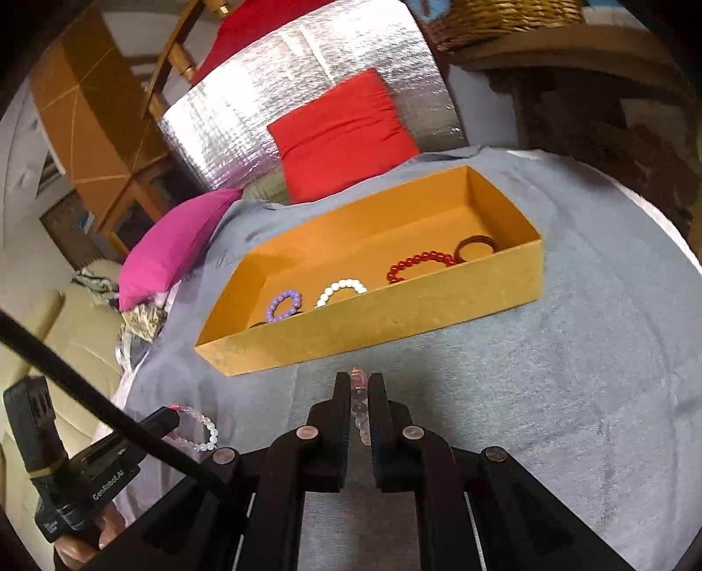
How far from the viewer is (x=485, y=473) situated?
60mm

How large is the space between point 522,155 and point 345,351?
1.584ft

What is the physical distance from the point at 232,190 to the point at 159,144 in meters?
0.552

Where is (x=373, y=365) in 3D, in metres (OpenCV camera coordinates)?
(0.016, 0.049, 0.231)

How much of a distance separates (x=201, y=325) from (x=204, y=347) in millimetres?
229

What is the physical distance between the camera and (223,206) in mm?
625

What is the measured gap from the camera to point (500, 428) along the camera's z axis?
0.150 m

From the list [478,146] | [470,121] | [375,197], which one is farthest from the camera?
[470,121]

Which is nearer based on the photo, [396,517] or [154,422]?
[396,517]

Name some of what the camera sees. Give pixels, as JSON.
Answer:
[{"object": "pale pink bead bracelet", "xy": [360, 408]}]

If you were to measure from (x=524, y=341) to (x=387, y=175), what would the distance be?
1.617 feet

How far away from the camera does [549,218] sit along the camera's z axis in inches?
9.59

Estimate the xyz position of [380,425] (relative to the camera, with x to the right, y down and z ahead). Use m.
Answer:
(0.008, 0.039, 0.084)

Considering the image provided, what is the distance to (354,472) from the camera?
17.3 cm

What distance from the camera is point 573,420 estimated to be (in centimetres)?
12.5

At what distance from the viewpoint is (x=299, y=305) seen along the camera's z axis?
326mm

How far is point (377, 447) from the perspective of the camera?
0.249ft

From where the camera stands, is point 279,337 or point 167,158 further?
point 167,158
